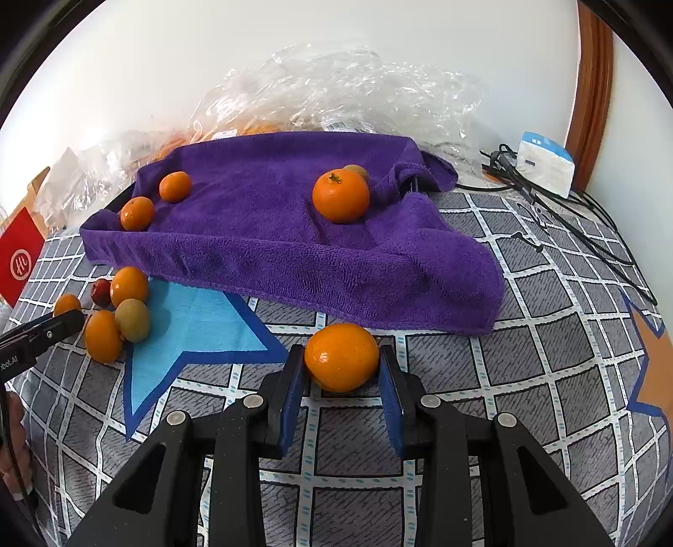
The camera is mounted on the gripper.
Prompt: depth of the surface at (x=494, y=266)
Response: 12.0 centimetres.

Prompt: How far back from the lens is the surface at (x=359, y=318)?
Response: 13.6 centimetres.

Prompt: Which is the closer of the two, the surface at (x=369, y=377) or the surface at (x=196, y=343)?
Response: The surface at (x=369, y=377).

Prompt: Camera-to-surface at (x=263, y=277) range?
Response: 13.8 centimetres.

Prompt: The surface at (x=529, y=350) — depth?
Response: 11.5 centimetres.

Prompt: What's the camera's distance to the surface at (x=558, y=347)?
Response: 11.1 centimetres.

